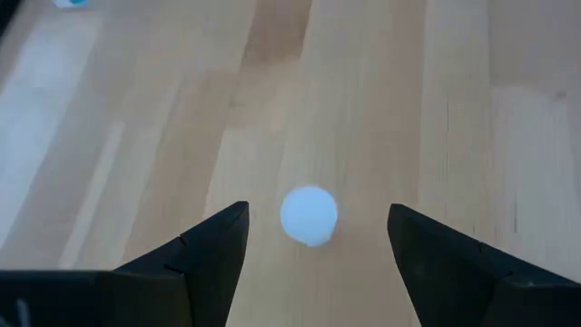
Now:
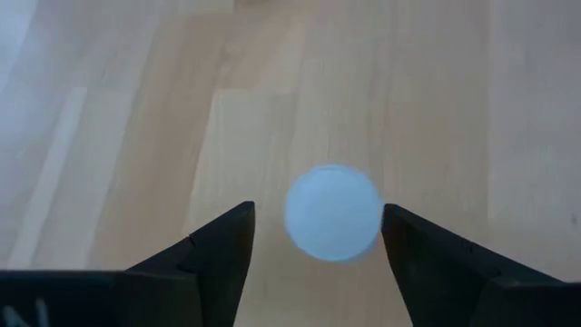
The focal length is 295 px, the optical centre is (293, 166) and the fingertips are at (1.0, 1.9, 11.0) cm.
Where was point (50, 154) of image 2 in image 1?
[95, 172]
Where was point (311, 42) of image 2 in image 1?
[298, 94]
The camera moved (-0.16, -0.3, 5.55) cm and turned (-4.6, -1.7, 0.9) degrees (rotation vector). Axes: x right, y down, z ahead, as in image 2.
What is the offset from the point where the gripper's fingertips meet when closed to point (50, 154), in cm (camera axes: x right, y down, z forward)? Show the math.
Same point in image 1: (95, 172)
Lens distortion: small
Corrected for the turn = (95, 172) rotated by (4.6, 1.7, -0.9) degrees = (107, 151)
Disparity in x = 107 − 50 = 57 px
Pixels from centre = 107 − 293 = -186 px
Depth = (focal length × move right − pixels from centre × move ahead) ÷ disparity = (295 × (-0.16) − (-186) × 5.55) ÷ 57 = (-47.2 − (-1032.3)) ÷ 57 = 985.1 ÷ 57 = 17.3 cm
Right of the camera ≈ -14.5 cm
Down from the camera ≈ -0.7 cm
From the fingertips = (right, down, depth) − fingertips = (-14.5, -0.7, 17.3) − (1.0, 1.9, 11.0) = (-15.5, -2.6, 6.3) cm
Would closing now pinch that exact spot? no
